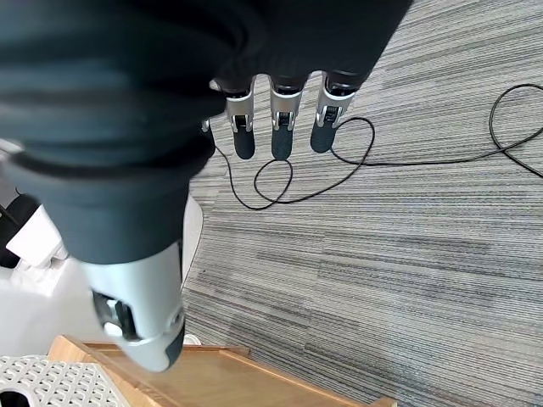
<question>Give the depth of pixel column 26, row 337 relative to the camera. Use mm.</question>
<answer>about 525 mm</answer>
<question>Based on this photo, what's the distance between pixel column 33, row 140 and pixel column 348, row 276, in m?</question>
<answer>about 0.629 m</answer>
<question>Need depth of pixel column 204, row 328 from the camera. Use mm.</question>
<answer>about 763 mm</answer>
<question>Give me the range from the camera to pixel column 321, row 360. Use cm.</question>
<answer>about 57.0 cm</answer>
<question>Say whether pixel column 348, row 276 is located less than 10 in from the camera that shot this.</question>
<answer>nope</answer>
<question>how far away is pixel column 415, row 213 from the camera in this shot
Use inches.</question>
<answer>about 23.0 in</answer>
